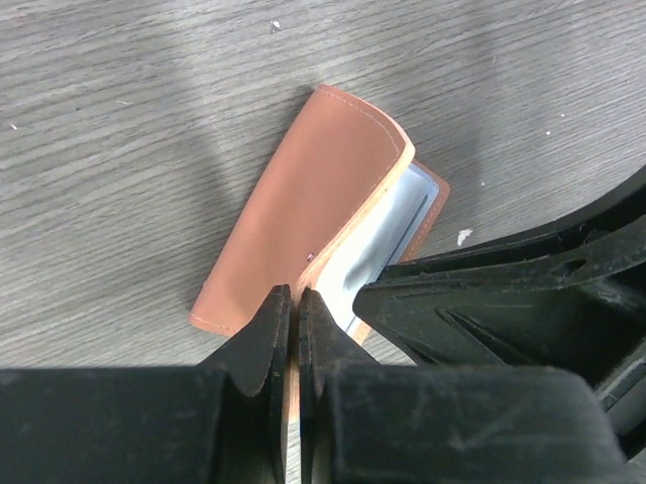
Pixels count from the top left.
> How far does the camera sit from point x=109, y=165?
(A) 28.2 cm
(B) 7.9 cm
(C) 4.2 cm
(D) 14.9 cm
(D)
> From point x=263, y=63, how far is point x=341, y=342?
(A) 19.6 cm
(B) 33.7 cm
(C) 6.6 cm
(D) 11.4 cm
(D)
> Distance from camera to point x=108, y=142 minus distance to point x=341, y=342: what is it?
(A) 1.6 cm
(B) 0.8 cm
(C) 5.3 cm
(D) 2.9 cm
(C)
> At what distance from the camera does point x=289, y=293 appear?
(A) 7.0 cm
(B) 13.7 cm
(B)
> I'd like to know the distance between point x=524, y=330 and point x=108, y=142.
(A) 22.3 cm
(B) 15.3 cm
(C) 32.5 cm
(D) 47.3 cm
(B)
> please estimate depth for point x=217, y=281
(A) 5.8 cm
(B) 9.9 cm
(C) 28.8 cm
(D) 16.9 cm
(D)
